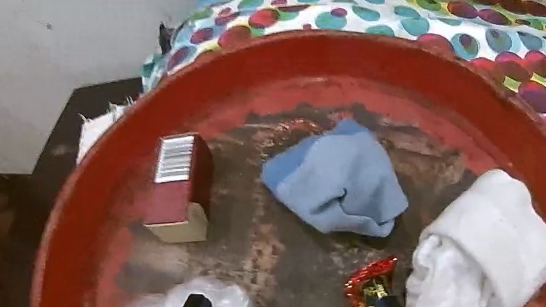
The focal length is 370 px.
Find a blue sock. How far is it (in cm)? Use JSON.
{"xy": [337, 189], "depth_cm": 16.6}
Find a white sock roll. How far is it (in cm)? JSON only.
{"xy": [483, 251], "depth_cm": 14.4}
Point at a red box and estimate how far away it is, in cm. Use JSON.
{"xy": [183, 186], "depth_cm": 20.4}
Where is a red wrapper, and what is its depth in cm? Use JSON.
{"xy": [370, 284], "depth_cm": 17.3}
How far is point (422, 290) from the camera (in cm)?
15.7
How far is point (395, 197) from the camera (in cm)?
17.7
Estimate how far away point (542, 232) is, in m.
0.15
